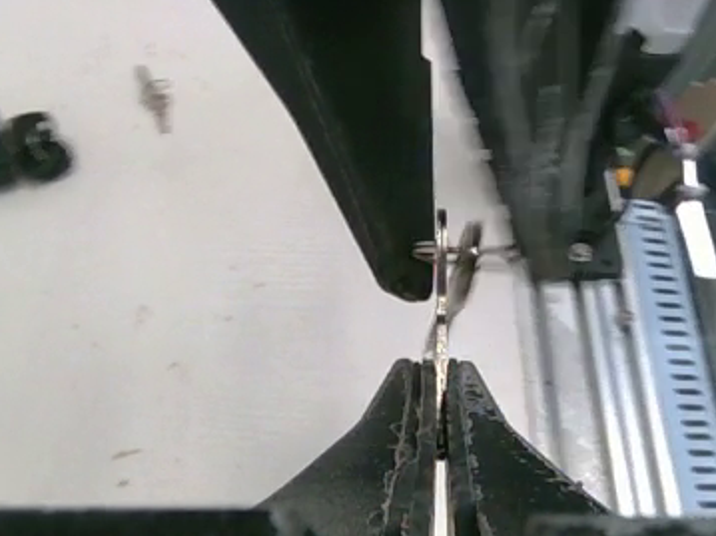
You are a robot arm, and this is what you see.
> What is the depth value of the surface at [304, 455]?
44.9 centimeters.
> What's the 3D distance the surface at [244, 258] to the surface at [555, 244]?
39.2 centimeters.
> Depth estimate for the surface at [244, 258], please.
51.3 centimeters.
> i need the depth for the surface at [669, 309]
52.9 centimeters.
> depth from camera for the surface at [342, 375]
47.6 centimeters.
